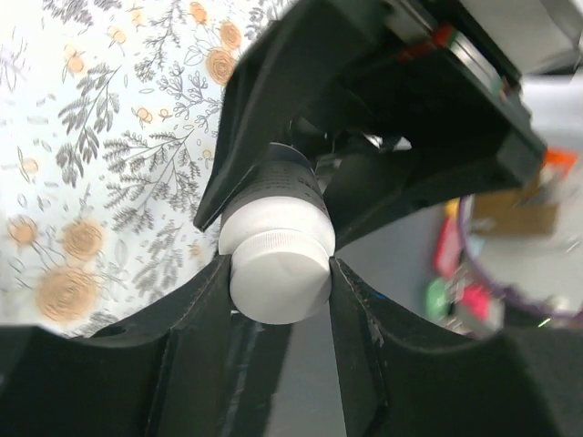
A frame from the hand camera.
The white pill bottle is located 2.4 centimetres from the end effector's fingertips.
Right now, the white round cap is 2.2 centimetres from the gripper tips.
